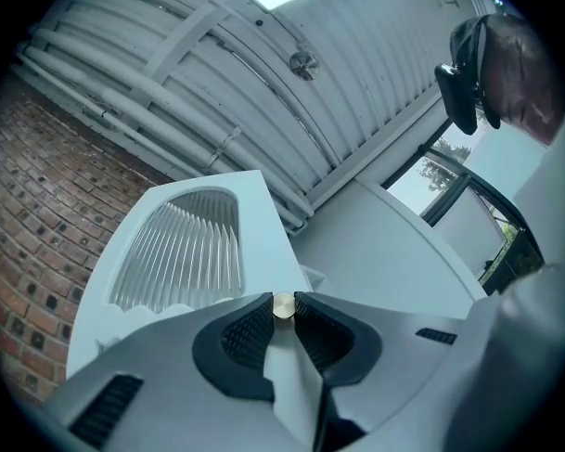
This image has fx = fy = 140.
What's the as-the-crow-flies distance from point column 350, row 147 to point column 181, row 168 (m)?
Approx. 1.658 metres.
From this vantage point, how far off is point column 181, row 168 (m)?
Approx. 0.784 metres.
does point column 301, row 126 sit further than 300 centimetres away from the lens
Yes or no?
No.
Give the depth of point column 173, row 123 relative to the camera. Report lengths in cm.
Approx. 76.0 centimetres.
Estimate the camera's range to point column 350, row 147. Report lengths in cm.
Approx. 139.6 centimetres.
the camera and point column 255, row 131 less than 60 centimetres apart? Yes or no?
No.
